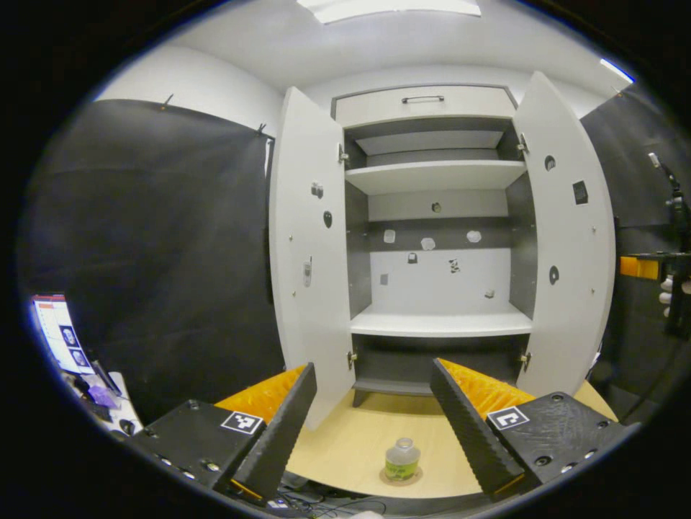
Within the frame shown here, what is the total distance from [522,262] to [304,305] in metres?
0.56

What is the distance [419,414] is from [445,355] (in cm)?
24.9

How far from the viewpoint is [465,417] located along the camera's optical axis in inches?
2.78

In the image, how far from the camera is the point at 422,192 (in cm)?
70.0

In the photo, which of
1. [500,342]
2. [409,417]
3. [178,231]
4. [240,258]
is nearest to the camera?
[409,417]

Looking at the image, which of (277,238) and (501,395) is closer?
(501,395)

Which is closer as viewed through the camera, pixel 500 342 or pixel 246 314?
pixel 500 342

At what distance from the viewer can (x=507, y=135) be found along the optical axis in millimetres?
428

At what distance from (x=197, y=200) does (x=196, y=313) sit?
54.3 centimetres

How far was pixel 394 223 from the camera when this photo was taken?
29.20 inches

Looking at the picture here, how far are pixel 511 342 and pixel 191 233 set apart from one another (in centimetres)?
124.5

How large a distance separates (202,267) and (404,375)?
35.66 inches

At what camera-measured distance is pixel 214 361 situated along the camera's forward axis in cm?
85.6

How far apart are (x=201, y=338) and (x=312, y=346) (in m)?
0.77

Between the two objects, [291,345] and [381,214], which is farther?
[381,214]

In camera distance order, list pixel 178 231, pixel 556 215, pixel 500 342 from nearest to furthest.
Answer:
pixel 556 215
pixel 500 342
pixel 178 231

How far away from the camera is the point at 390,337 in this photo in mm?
746

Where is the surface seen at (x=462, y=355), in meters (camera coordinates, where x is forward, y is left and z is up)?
(0.619, -0.373, -0.360)

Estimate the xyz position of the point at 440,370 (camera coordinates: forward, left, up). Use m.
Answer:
(0.118, -0.057, -0.078)

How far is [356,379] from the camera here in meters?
0.57

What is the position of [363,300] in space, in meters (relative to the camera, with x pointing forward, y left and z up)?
(0.701, -0.055, -0.146)

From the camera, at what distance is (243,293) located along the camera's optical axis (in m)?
1.03

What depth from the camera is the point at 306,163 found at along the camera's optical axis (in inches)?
15.03
